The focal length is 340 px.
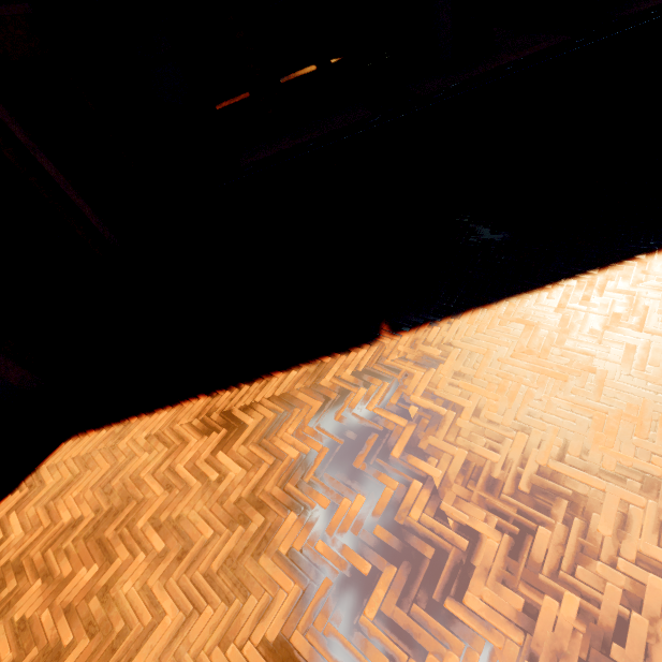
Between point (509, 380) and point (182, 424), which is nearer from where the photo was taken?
point (509, 380)

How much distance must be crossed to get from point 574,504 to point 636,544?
1.13ft

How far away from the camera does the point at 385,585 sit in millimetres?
2377

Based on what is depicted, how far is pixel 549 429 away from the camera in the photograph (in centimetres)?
274

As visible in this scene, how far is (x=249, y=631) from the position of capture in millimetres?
2427

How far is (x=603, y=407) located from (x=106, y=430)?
16.9ft

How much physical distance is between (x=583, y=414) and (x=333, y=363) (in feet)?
7.49

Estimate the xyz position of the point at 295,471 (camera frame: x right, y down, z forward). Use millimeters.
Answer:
(-322, 1284, 3122)

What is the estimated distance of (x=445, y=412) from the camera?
308 centimetres

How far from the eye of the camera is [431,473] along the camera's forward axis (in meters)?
2.77

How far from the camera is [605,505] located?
2.32 meters

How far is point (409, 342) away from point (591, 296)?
6.03 feet

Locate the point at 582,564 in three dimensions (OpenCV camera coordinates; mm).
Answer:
(1571, 1468, 2165)

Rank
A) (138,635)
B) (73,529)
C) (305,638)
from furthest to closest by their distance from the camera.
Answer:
(73,529) > (138,635) > (305,638)

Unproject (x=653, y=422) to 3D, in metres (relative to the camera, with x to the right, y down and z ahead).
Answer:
(2.40, 0.68, 2.57)

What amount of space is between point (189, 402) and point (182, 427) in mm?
322

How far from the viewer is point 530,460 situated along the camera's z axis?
8.63 ft

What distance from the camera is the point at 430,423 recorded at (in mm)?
3058

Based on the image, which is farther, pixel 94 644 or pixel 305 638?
pixel 94 644

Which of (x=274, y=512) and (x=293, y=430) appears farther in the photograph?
(x=293, y=430)

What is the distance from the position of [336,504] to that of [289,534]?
0.44 m

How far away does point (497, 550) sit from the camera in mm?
2331

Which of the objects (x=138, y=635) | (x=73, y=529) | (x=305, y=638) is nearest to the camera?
(x=305, y=638)
